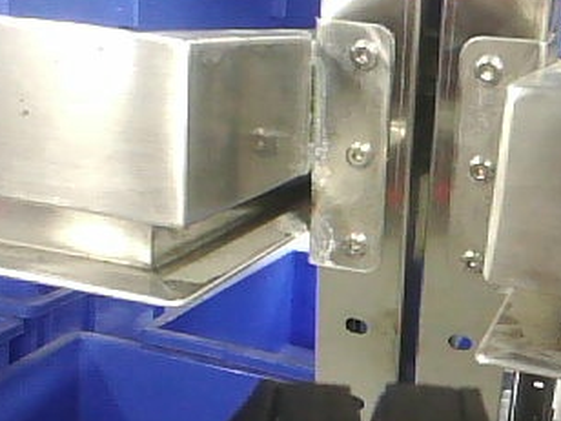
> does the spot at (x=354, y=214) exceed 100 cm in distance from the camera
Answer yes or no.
no
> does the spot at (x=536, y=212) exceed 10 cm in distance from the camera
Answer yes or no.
yes
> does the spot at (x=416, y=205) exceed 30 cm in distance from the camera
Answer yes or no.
yes
